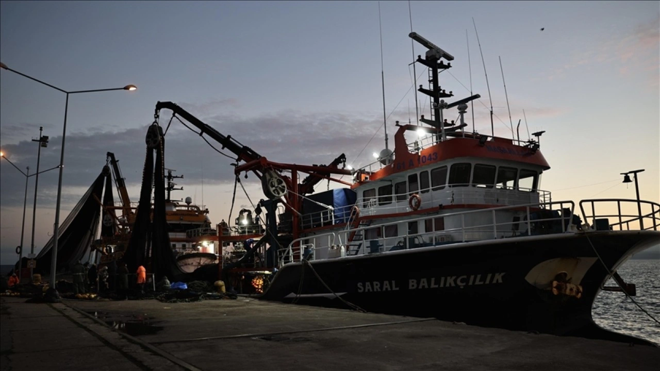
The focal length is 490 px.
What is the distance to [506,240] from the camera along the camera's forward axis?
11789 millimetres

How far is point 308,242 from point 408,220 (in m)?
10.2

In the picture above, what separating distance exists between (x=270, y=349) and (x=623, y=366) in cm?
480

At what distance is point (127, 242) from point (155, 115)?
1253 cm

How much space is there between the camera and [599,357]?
6750 mm

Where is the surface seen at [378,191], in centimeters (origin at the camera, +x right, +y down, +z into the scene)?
(189, 25, 1912)

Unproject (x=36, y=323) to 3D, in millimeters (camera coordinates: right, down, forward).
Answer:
(-6489, 3053, 10906)

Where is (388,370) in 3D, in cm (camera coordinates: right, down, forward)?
(73, 231, 616)

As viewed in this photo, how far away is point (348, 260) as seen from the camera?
15.4 m

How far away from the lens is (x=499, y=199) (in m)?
16.0

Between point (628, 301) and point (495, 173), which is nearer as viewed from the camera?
point (495, 173)

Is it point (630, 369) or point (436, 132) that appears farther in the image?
point (436, 132)

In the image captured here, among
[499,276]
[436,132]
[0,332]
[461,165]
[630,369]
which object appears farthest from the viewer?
[436,132]

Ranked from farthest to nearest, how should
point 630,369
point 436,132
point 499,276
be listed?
point 436,132
point 499,276
point 630,369

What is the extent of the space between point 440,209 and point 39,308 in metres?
12.4

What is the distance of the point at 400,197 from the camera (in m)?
18.1

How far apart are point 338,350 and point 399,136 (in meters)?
11.7

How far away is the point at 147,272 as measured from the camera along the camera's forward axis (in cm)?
2339

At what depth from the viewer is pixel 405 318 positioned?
1153cm

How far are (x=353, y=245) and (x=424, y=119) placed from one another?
6.35 meters

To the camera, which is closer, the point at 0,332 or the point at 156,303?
the point at 0,332

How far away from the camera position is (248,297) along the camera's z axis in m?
21.6

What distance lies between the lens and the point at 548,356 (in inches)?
271
